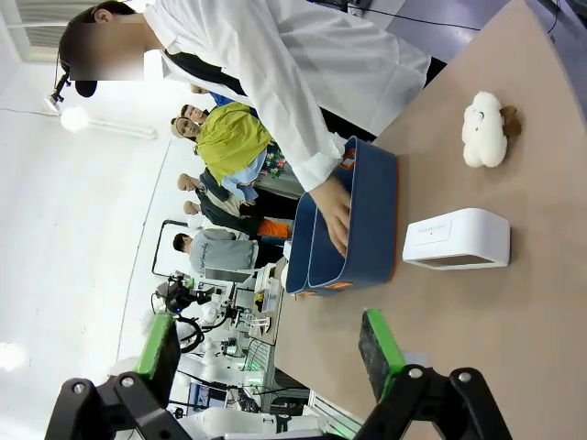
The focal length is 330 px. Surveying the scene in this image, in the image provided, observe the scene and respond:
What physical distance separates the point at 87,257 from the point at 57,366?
69.32 inches

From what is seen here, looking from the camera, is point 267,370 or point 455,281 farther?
point 267,370

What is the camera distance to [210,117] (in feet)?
7.101

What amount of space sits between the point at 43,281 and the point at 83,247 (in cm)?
85.0

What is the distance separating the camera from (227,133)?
213.3 centimetres

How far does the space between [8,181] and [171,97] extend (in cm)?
313.1

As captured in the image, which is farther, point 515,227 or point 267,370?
point 267,370

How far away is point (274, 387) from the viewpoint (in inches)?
77.64

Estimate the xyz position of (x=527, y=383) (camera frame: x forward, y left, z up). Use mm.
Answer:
(237, -223, -150)

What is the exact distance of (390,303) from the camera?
1.758 ft

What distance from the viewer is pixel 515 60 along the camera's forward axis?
32.7 centimetres

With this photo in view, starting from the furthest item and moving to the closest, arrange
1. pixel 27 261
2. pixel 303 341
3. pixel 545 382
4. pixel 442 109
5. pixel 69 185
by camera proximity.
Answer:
pixel 69 185 > pixel 27 261 > pixel 303 341 > pixel 442 109 > pixel 545 382

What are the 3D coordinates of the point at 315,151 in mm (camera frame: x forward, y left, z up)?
(586, -37, 133)

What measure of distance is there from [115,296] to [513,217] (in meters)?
5.136

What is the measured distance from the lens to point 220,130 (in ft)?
7.022

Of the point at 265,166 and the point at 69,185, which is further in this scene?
the point at 69,185

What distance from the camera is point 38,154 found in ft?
14.101

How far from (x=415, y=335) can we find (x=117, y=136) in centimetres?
583.0

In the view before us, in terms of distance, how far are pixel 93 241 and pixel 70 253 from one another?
42.3 cm

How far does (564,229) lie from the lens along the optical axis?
24.0 cm

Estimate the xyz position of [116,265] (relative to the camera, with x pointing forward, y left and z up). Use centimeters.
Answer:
(453.6, 268.5, -59.3)

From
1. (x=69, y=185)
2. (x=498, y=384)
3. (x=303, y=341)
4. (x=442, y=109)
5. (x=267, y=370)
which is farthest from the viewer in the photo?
(x=69, y=185)

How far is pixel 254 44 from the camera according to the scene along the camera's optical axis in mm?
535
